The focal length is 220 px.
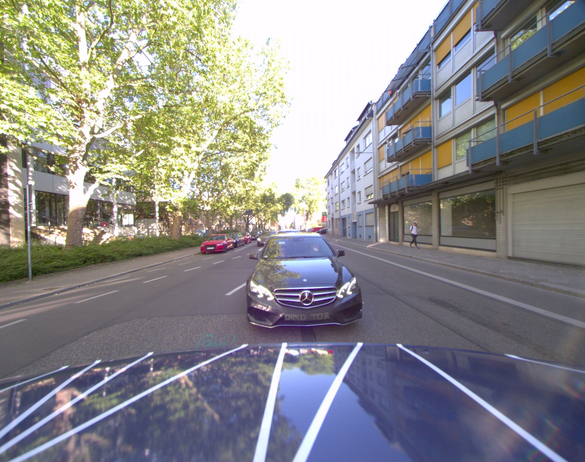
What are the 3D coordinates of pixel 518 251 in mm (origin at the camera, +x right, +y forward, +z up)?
(8549, 8776, -787)

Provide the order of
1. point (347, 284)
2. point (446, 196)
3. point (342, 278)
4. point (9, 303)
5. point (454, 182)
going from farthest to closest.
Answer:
point (446, 196) → point (454, 182) → point (9, 303) → point (342, 278) → point (347, 284)

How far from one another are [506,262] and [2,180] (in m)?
26.2

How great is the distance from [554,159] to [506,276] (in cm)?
393

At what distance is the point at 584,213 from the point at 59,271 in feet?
58.2

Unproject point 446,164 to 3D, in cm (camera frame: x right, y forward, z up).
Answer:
(835, 1247, 362)

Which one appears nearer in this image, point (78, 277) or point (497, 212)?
point (78, 277)

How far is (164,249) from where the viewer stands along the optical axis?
1561 cm

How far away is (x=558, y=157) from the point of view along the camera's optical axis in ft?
23.1

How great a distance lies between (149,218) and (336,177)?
3456 cm

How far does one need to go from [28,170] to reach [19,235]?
338 inches

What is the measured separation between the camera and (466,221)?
1721 cm

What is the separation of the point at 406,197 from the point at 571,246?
9479 mm

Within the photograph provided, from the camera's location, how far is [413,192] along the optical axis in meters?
13.7

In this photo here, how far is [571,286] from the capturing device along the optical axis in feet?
19.2

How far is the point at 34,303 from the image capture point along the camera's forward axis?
5.64 metres

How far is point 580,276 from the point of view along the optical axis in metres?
6.79

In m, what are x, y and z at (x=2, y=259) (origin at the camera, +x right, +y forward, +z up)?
(-10.12, 7.40, -1.00)

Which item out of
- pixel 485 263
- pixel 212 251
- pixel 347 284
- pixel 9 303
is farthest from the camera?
pixel 212 251

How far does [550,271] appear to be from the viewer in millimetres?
7541

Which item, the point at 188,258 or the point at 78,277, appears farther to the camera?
the point at 188,258

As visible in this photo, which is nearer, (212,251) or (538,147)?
(538,147)

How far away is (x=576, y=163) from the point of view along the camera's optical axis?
702cm
